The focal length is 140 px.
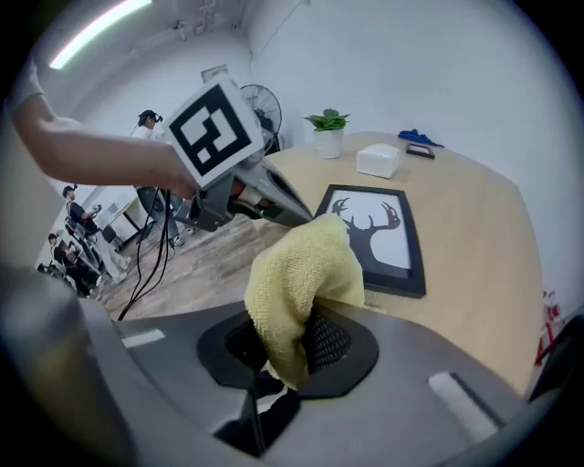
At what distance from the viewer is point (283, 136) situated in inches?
80.99

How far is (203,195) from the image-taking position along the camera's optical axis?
11.1cm

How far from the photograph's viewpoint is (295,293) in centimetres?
7.5

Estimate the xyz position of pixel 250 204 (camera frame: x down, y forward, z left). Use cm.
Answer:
(-2.7, 14.5, 4.6)

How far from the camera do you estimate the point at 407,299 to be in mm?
108

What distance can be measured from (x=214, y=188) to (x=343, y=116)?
17.49 inches

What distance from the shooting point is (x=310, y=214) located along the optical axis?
0.193m

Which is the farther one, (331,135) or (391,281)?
(331,135)

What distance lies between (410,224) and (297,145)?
2.087 m

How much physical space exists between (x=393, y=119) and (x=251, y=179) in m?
1.055

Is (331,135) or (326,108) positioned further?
(326,108)

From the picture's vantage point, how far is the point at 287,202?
0.158 meters

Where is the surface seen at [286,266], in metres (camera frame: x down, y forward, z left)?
(0.021, 0.077, 0.003)

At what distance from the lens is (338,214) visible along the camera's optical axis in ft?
0.702

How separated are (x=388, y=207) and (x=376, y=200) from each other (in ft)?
0.088

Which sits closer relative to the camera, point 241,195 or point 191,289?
point 241,195

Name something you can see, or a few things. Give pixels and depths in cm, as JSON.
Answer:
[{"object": "cloth", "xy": [297, 278], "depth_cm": 7.5}]

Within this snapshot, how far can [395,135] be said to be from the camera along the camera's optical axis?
2.119 feet
